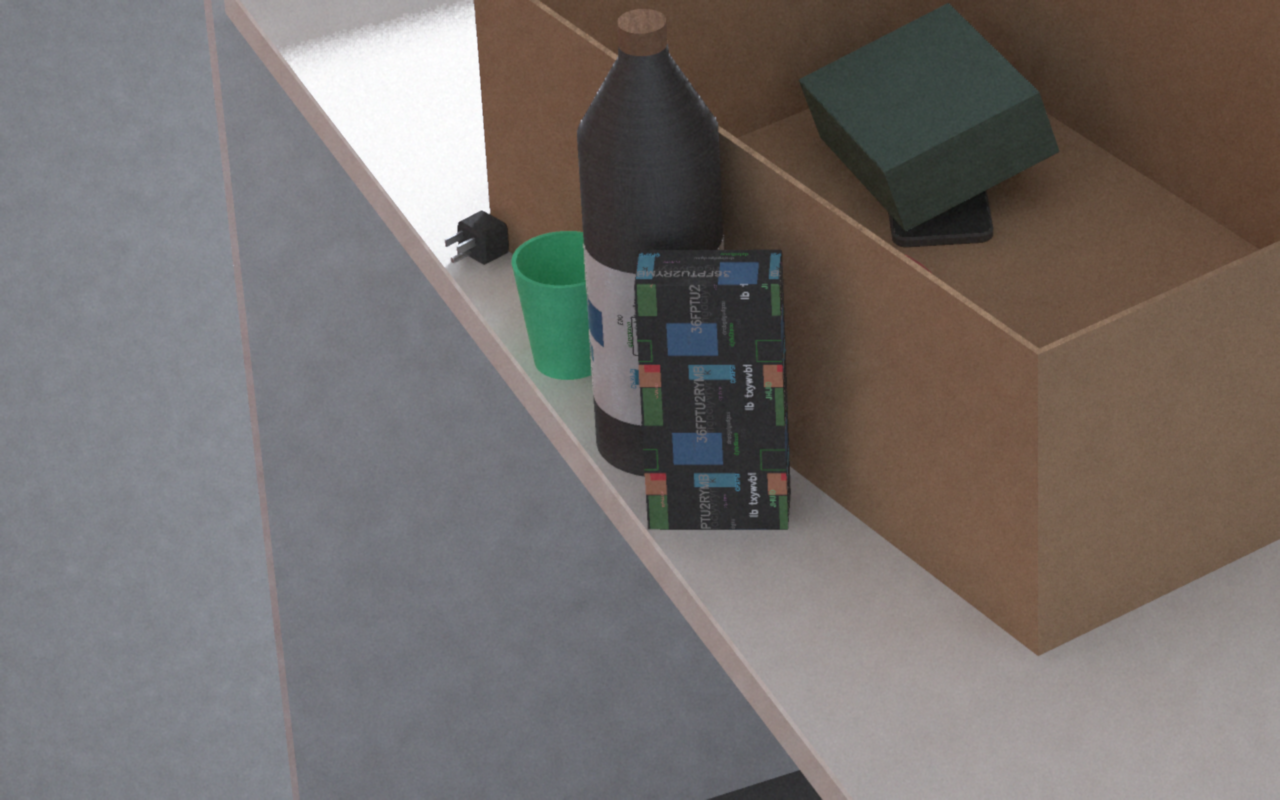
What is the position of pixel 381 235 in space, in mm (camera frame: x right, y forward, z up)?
(-204, 3861, 130)

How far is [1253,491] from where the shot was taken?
3002 mm

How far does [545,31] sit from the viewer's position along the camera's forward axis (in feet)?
10.47

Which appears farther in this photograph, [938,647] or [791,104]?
[791,104]

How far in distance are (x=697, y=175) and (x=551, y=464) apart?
106.5cm

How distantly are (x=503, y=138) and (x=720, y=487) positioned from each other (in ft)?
1.19

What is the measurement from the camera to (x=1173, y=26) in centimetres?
329.4

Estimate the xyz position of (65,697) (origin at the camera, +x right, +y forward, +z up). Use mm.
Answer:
(-526, 4482, -273)

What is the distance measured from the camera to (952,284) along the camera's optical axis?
328.7cm

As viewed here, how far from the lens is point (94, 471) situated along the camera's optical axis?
4777 millimetres

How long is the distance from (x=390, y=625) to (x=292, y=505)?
16.5 centimetres

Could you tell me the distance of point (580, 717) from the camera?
4208 millimetres

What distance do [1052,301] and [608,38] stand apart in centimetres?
35.6

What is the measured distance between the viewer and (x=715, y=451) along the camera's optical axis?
3.04 meters

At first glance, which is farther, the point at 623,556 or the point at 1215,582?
the point at 623,556

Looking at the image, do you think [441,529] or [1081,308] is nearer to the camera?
[1081,308]

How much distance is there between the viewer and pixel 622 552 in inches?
162.66
